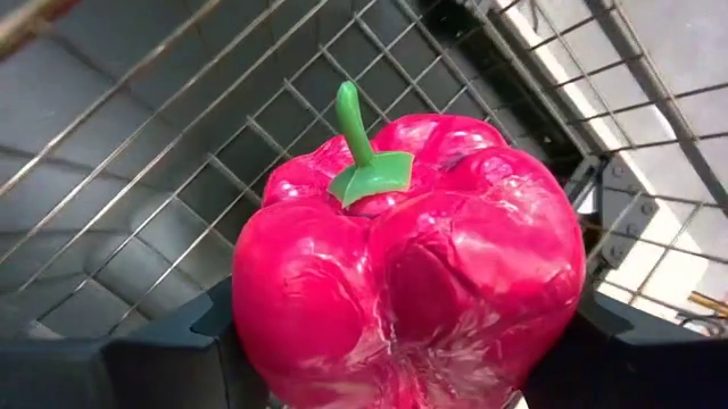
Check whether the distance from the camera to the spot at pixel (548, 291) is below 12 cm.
Yep.
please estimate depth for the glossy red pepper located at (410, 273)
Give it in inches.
2.5 in.
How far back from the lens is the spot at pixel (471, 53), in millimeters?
244 mm.
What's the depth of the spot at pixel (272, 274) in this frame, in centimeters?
6.5 cm.
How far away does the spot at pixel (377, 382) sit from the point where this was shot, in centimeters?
7.2 cm.
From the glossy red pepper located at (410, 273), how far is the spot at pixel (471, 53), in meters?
0.220 m.
